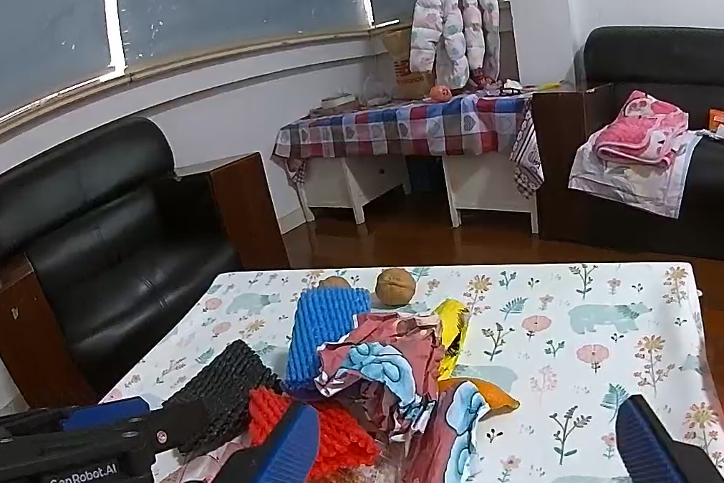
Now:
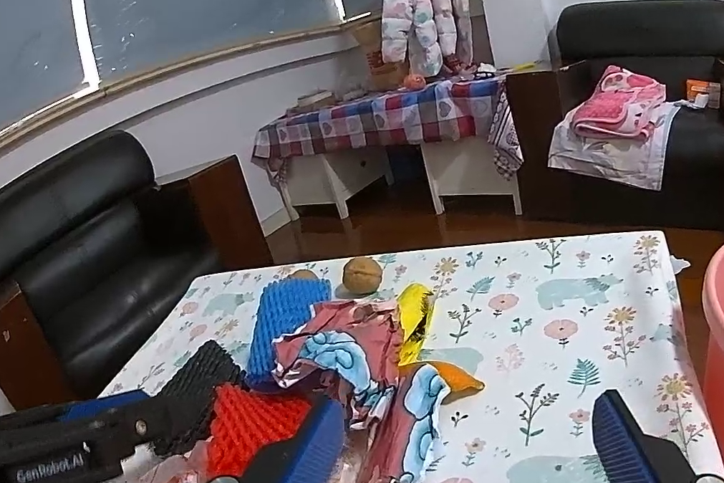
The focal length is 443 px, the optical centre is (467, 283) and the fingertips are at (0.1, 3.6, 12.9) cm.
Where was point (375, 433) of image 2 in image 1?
[411, 446]
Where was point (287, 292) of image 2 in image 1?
[327, 300]
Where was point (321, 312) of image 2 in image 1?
[365, 322]
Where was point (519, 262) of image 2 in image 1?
[552, 285]
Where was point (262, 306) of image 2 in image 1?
[300, 311]
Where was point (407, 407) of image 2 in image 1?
[449, 422]
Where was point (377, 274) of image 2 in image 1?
[410, 287]
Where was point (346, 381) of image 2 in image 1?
[392, 394]
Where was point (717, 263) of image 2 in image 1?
out of view
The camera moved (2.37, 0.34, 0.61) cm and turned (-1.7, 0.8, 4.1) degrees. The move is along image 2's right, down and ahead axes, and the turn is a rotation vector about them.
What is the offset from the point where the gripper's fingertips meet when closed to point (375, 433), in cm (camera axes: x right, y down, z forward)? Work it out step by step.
In image 1: (411, 446)
Lens distortion: too large to triangulate
Depth ≈ 22.6 cm
Right of the camera ≈ -5.0 cm
Down from the camera ≈ 8.1 cm
Offset = (right, down, depth) - fingertips = (-5.0, 8.1, 22.6) - (0.1, 3.6, 12.9) = (-5.1, 4.5, 9.7) cm
Would the fingertips close on that exact spot? no
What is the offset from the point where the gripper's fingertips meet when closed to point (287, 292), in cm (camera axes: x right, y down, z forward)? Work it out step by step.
In image 1: (327, 300)
Lens distortion: too large to triangulate
Depth ≈ 28.9 cm
Right of the camera ≈ -12.5 cm
Down from the camera ≈ 0.6 cm
Offset = (right, down, depth) - fingertips = (-12.5, 0.6, 28.9) - (0.1, 3.6, 12.9) = (-12.6, -3.0, 16.0) cm
Would the fingertips close on that exact spot? no
